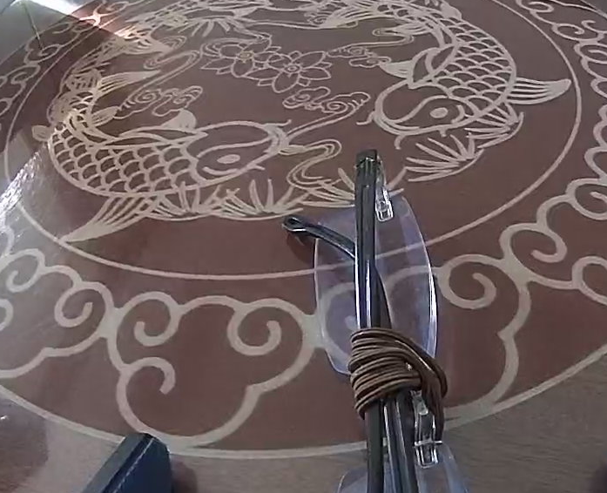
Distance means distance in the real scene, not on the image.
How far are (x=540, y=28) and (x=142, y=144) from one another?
189 mm

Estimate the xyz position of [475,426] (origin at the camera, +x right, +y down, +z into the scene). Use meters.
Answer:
(0.039, 0.041, 0.113)

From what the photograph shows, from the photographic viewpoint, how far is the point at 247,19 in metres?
0.257

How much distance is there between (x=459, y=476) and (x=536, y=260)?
0.066 meters

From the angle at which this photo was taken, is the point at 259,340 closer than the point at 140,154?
Yes

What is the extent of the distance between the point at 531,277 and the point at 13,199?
0.187 m

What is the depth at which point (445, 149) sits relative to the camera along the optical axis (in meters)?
0.175

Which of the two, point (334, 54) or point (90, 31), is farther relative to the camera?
point (90, 31)

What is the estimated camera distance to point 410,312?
0.135 m

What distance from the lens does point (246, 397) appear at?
0.413ft

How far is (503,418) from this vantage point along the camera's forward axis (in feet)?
0.370

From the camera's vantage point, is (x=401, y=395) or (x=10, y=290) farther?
(x=10, y=290)

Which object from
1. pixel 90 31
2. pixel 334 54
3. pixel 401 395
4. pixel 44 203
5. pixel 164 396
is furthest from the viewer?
pixel 90 31

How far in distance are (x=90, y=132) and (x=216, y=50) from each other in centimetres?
7.0

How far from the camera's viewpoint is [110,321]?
5.74 inches

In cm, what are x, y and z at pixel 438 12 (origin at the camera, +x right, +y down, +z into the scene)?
(6.3, -11.7, 24.3)

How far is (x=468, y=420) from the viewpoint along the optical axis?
0.375ft

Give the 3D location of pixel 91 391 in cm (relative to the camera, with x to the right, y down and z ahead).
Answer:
(-5.8, 3.7, 13.2)

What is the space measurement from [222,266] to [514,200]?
0.295 feet

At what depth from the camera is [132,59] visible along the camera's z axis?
0.246m

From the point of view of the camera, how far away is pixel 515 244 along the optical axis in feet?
0.476

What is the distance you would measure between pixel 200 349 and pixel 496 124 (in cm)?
12.7

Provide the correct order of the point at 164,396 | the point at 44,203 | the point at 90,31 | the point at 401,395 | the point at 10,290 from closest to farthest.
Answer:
1. the point at 401,395
2. the point at 164,396
3. the point at 10,290
4. the point at 44,203
5. the point at 90,31
